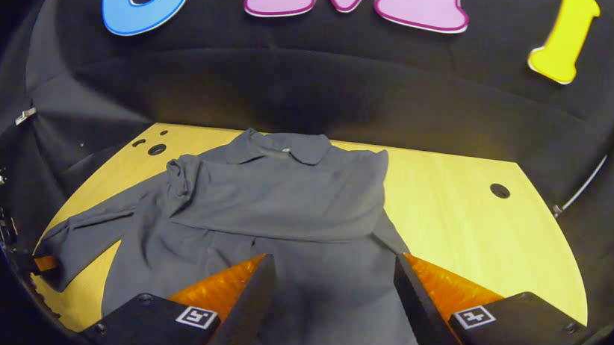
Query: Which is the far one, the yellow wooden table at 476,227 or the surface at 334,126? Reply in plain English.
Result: Out of the yellow wooden table at 476,227 and the surface at 334,126, the one further from the camera is the surface at 334,126.
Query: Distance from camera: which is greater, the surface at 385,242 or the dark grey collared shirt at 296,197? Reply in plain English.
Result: Between the surface at 385,242 and the dark grey collared shirt at 296,197, the object deeper in the scene is the dark grey collared shirt at 296,197.
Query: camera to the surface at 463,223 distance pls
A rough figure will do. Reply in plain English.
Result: The surface at 463,223 lies at roughly 0.35m from the camera.
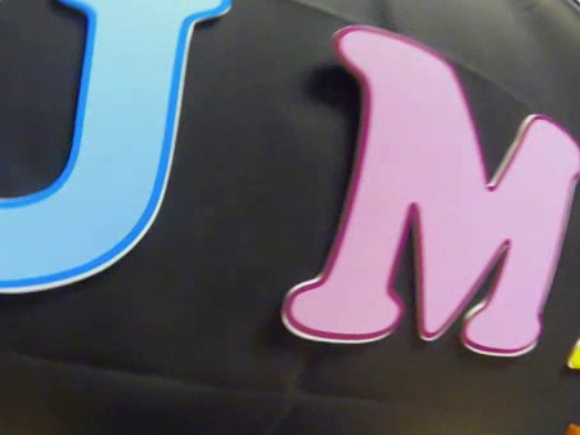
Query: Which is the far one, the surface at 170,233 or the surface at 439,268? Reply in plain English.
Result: Out of the surface at 170,233 and the surface at 439,268, the one further from the camera is the surface at 439,268.
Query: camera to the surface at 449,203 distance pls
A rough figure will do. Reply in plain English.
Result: The surface at 449,203 lies at roughly 0.35m from the camera.
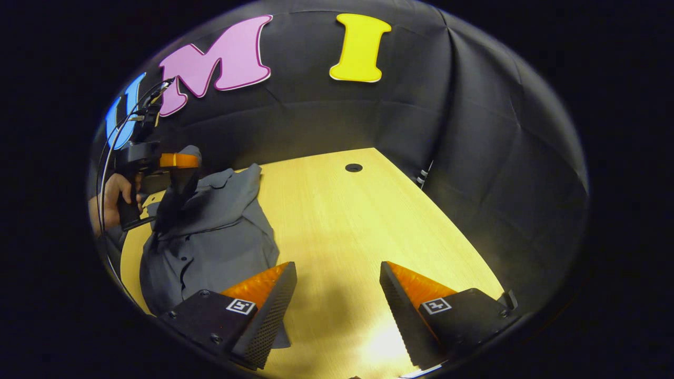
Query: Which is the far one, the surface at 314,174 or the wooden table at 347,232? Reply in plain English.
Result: Out of the surface at 314,174 and the wooden table at 347,232, the one further from the camera is the surface at 314,174.
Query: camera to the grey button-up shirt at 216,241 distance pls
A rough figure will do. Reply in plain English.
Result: The grey button-up shirt at 216,241 lies at roughly 0.28m from the camera.
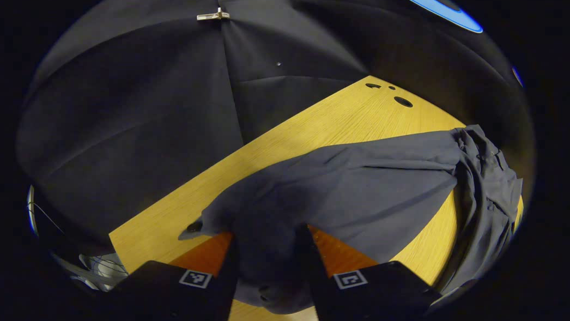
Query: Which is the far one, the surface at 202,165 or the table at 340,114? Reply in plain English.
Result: Out of the surface at 202,165 and the table at 340,114, the one further from the camera is the surface at 202,165.
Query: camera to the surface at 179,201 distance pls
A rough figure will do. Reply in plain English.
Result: The surface at 179,201 lies at roughly 0.16m from the camera.
